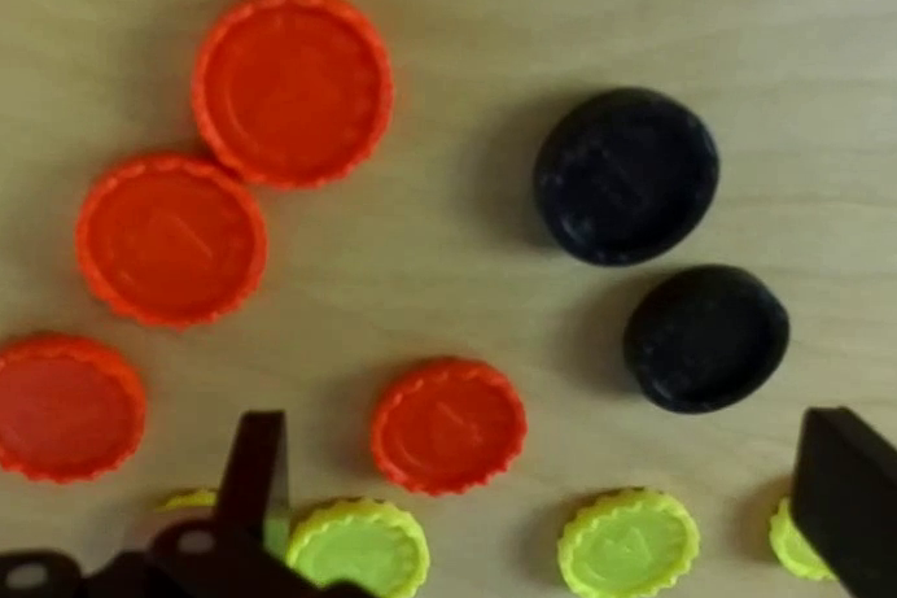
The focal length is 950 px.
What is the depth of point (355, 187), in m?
0.167
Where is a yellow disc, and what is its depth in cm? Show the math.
Pixel: (629, 545)
Edges: (559, 568), (695, 523)
Size in pixels = √((695 − 559)² + (568 − 523)²) = 143 px
Real size ≈ 3.3 cm
Distance from the camera = focal length × real size / size in pixels = 950 × 3.3 / 143 = 21.9 cm
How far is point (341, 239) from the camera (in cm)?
17.2
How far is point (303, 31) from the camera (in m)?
0.146
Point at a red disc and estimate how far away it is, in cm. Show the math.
Pixel: (450, 426)
Edges: (370, 426), (526, 426)
Size in pixels = 526 − 370 = 156 px
Real size ≈ 3.2 cm
Distance from the camera = focal length × real size / size in pixels = 950 × 3.2 / 156 = 19.5 cm
